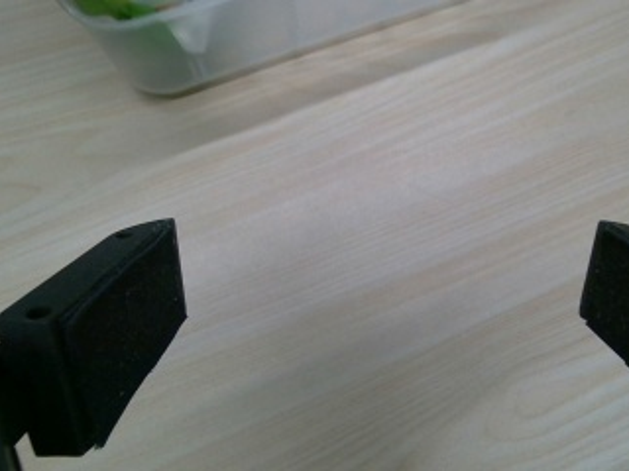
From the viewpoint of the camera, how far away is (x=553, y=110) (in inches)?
7.94

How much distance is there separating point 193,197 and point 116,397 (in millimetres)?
129

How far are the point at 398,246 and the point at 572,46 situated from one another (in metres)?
0.154

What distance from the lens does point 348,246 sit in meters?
0.180

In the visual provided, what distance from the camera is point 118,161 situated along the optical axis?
0.662 ft

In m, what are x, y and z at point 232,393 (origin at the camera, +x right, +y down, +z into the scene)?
(-0.030, 0.058, 0.159)

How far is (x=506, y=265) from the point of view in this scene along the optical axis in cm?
17.3

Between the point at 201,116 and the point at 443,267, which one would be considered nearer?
the point at 443,267

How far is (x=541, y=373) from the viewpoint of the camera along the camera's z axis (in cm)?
15.5

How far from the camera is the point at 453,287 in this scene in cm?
17.0

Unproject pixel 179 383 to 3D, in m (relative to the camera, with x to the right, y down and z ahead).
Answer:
(-0.049, 0.055, 0.162)

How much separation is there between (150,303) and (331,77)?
0.547 ft

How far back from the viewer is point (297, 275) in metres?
0.176

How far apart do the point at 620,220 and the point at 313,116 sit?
0.148 m

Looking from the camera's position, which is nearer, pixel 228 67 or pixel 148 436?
pixel 148 436

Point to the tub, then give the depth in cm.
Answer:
[260,38], 19.9 cm

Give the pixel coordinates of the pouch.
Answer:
(120,6)

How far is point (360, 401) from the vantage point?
15.5cm

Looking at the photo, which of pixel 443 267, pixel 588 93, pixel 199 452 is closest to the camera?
pixel 199 452
